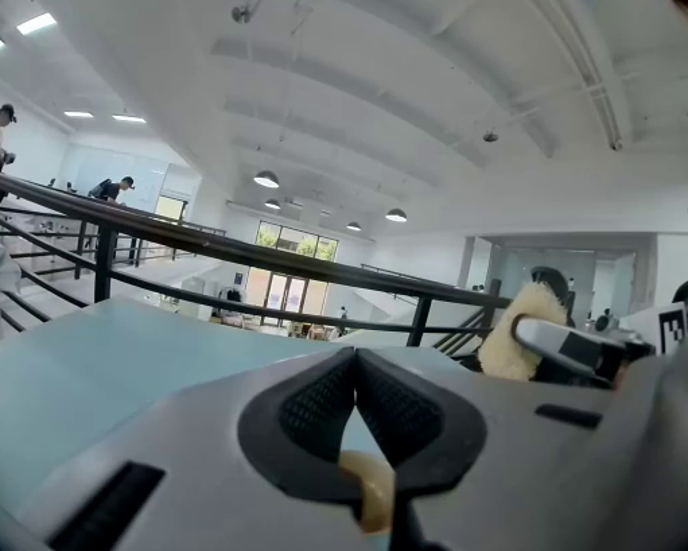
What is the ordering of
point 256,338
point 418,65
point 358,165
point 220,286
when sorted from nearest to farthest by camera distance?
point 256,338 < point 418,65 < point 358,165 < point 220,286

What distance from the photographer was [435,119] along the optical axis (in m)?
2.712

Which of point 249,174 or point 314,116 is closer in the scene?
point 314,116

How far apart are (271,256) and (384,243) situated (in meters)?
6.916

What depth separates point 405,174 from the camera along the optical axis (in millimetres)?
4488

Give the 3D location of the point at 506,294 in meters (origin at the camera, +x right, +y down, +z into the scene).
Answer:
(4.421, 0.627, 4.716)

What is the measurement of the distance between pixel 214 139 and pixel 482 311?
6.581 m

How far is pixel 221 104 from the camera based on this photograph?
9.824ft

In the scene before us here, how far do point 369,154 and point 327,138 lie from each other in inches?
40.06

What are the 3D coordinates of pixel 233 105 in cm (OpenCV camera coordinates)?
(-235.4, -344.2, 310.9)

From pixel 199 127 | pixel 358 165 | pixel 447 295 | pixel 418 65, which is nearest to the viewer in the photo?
pixel 447 295

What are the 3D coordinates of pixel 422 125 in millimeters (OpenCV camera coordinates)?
(1375, -2604, 2884)

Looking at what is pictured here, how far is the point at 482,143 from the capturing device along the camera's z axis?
2881 millimetres

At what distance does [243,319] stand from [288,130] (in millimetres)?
6718

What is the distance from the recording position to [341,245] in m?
6.932

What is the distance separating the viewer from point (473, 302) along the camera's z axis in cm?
106.6

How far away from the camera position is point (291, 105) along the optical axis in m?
3.078

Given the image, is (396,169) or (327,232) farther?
(327,232)

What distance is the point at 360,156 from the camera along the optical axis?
4320 millimetres

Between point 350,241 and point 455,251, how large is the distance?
3535mm

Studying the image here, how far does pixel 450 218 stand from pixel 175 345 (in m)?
5.498

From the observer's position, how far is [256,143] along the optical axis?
439.8 centimetres

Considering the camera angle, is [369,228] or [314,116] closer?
[314,116]
